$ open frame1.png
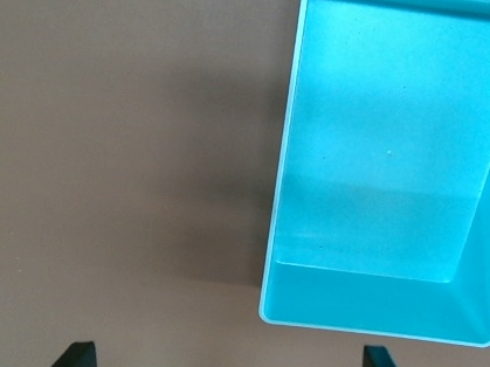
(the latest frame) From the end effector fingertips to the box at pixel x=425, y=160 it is 389 mm.
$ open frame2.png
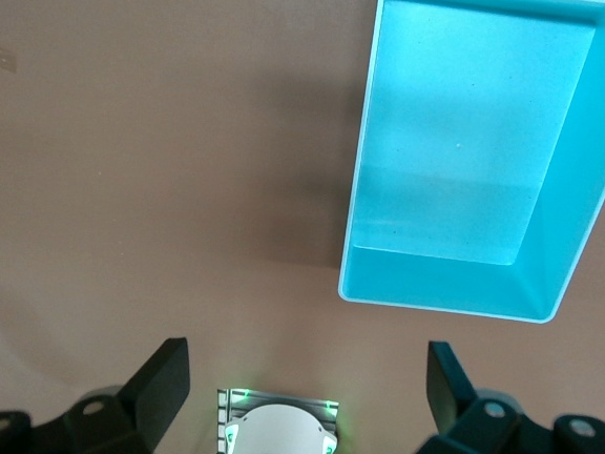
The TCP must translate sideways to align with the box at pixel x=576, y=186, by 266 mm right.
